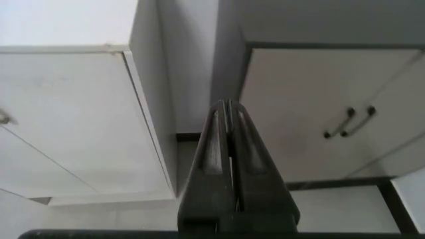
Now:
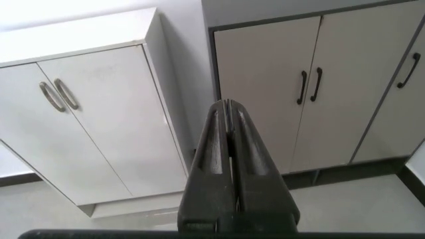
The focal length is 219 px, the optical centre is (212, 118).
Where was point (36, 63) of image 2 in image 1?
out of view
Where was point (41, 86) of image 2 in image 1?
out of view
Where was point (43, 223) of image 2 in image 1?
out of view
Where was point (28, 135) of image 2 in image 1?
out of view
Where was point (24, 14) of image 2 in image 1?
out of view
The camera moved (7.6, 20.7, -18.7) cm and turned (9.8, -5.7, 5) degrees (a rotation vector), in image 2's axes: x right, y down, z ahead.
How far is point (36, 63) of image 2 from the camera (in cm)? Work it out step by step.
Same point in image 1: out of view, so can't triangulate
Depth ≈ 57.7 cm
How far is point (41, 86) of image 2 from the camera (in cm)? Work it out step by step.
Same point in image 1: out of view, so can't triangulate
Depth ≈ 62.3 cm
